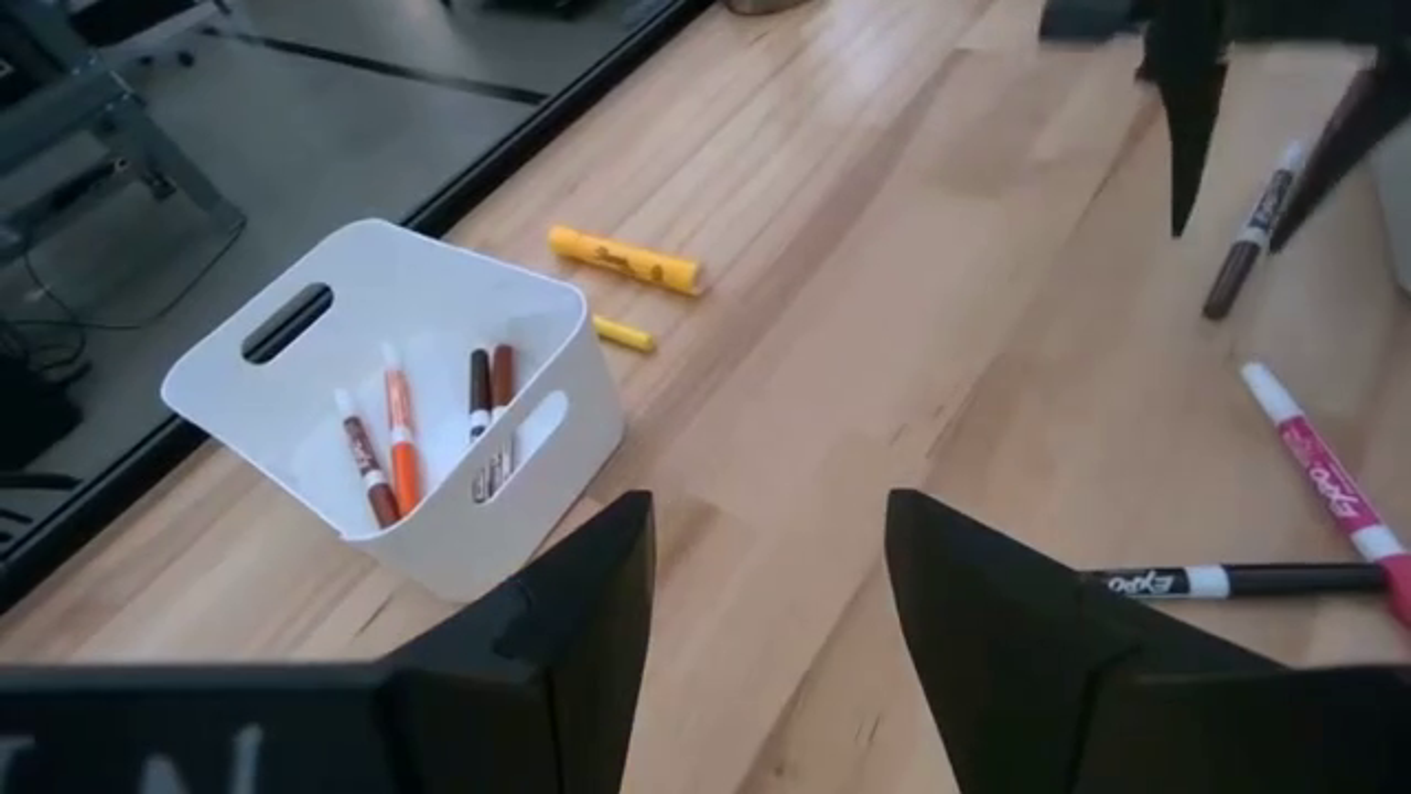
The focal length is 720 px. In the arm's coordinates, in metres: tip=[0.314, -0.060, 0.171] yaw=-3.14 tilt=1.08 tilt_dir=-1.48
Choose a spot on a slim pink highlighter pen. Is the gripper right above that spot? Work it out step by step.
Slim pink highlighter pen: at (1363, 528)
Going straight down, the gripper lands: below the image
Offset right in the image ≈ 0.198 m
Offset up in the image ≈ 0.077 m
Image right, in the arm's axes = (cos(yaw), sin(yaw)) = (cos(-3.14), sin(-3.14)) = (-1.000, -0.002)
Image up, in the arm's axes = (-sin(yaw), cos(yaw)) = (0.002, -1.000)
Move = offset right · image right + offset up · image up = 0.198 · (-1.000, -0.002) + 0.077 · (0.002, -1.000) = (-0.198, -0.077) m
Goal = tip + move = (0.314, -0.060) + (-0.198, -0.077) = (0.116, -0.137) m
Distance to move = √((-0.198)² + (-0.077)²) = 0.212 m
Lined up (within 0.02 m)? 0.212 ≥ 0.02, so no
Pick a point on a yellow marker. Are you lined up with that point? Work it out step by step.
Yellow marker: at (669, 272)
Going straight down, the gripper lands: below the image
Offset right in the image ≈ -0.063 m
Offset up in the image ≈ 0.273 m
Image right, in the arm's axes = (cos(yaw), sin(yaw)) = (cos(-3.14), sin(-3.14)) = (-1.000, -0.002)
Image up, in the arm's axes = (-sin(yaw), cos(yaw)) = (0.002, -1.000)
Move = offset right · image right + offset up · image up = -0.063 · (-1.000, -0.002) + 0.273 · (0.002, -1.000) = (0.064, -0.273) m
Goal = tip + move = (0.314, -0.060) + (0.064, -0.273) = (0.378, -0.333) m
Distance to move = √(0.064² + (-0.273)²) = 0.280 m
Lined up (within 0.02 m)? 0.280 ≥ 0.02, so no
